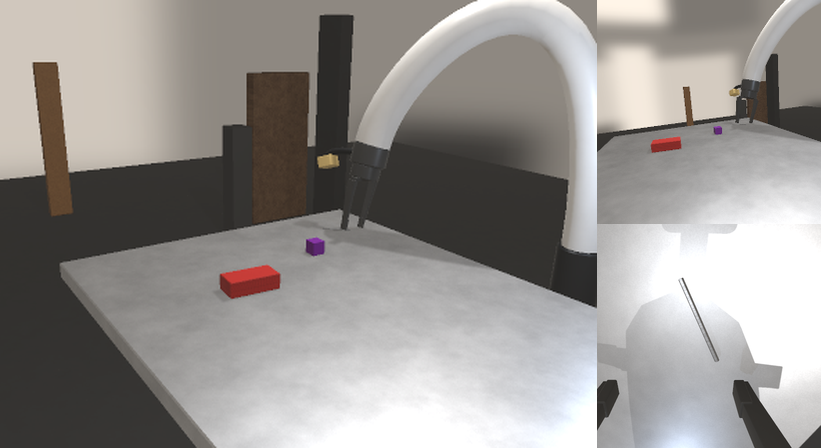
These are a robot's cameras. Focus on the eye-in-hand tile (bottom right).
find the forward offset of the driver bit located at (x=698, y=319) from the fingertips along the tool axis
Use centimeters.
1.4 cm
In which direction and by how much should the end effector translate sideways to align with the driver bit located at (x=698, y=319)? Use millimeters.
right 15 mm
